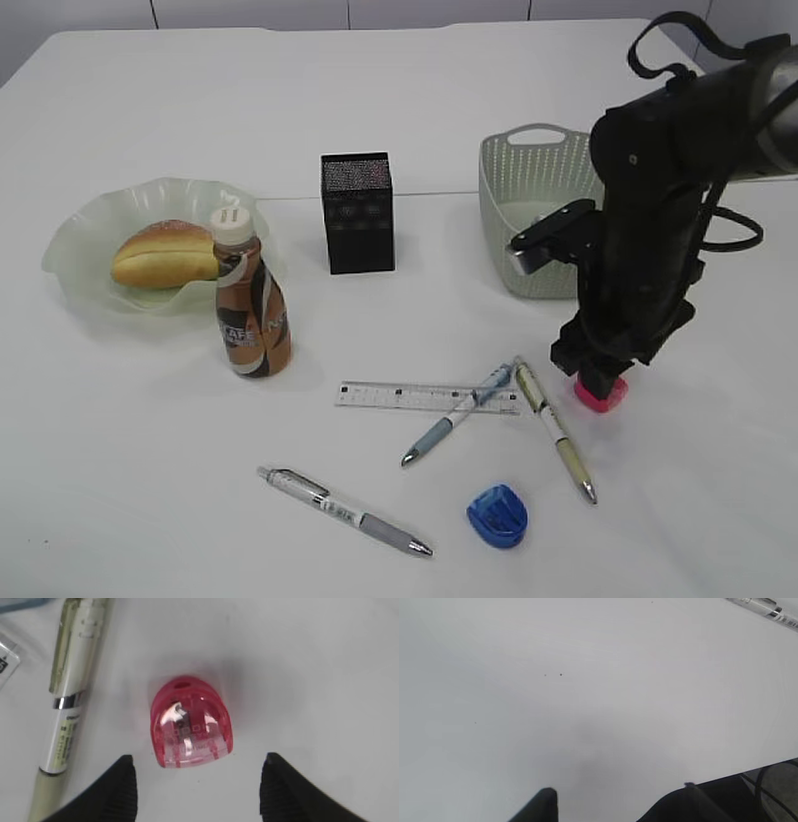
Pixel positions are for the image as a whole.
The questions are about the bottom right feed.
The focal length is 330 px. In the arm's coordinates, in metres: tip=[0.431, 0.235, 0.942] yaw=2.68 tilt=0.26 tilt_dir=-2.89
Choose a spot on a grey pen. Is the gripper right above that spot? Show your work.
Grey pen: pixel (774, 612)
Going straight down, the gripper lands at: (578, 721)
Gap right in the picture ≈ 0.176 m
Gap up in the picture ≈ 0.095 m
Picture right, in the arm's axes = (cos(yaw), sin(yaw)) = (cos(2.68), sin(2.68)) = (-0.895, 0.445)
Picture up, in the arm's axes = (-sin(yaw), cos(yaw)) = (-0.445, -0.895)
Move = gap right × picture right + gap up × picture up = 0.176 × (-0.895, 0.445) + 0.095 × (-0.445, -0.895) = (-0.200, -0.007) m
Goal = tip + move = (0.431, 0.235) + (-0.200, -0.007) = (0.231, 0.228) m
Length of the move = √((-0.200)² + (-0.007)²) = 0.200 m
Lined up (within 0.02 m)? 0.200 ≥ 0.02, so no
